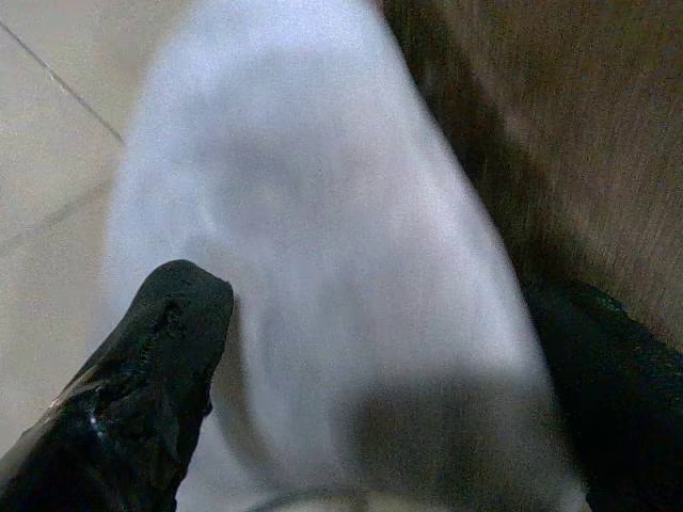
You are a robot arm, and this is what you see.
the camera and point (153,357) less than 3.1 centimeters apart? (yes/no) No
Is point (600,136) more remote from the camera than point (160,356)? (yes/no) Yes
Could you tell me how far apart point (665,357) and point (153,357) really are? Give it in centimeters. 7.9
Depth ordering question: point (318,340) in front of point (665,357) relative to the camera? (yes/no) No
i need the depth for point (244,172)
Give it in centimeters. 11.4
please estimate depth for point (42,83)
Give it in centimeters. 61.1
